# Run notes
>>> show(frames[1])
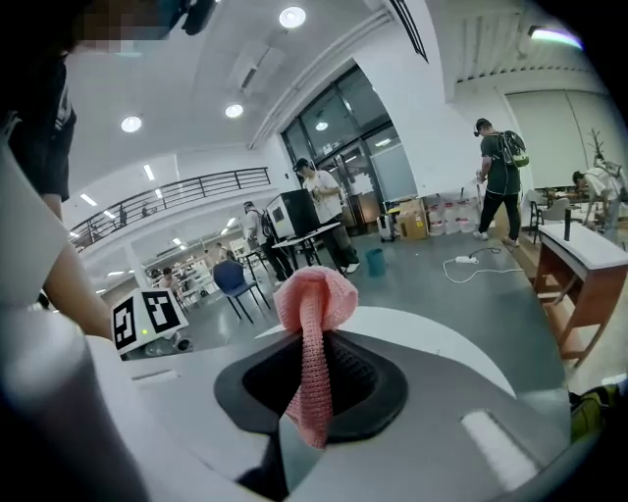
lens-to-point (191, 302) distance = 3.69 m.
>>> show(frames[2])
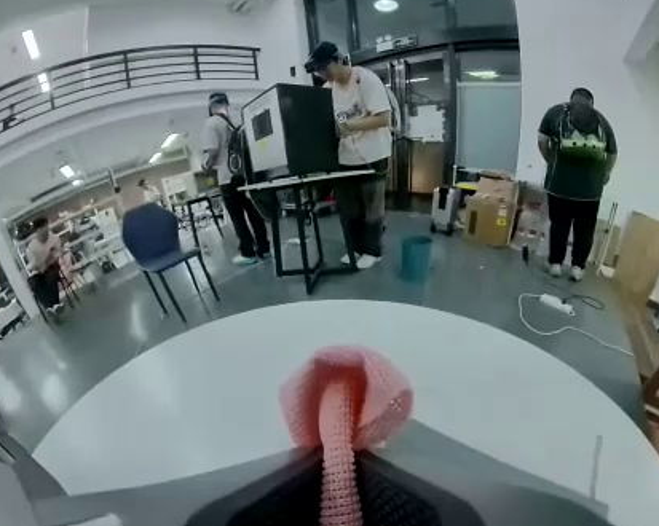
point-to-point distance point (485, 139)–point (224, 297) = 3.82 m.
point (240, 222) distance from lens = 2.36 m.
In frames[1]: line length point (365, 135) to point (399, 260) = 3.34 m.
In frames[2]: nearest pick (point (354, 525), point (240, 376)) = Point (354, 525).
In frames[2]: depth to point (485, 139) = 3.01 m.
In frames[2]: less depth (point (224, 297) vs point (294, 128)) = Point (294, 128).
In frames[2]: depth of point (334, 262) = 2.22 m.
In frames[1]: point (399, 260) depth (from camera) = 1.99 m.
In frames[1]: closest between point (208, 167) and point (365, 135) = Point (365, 135).
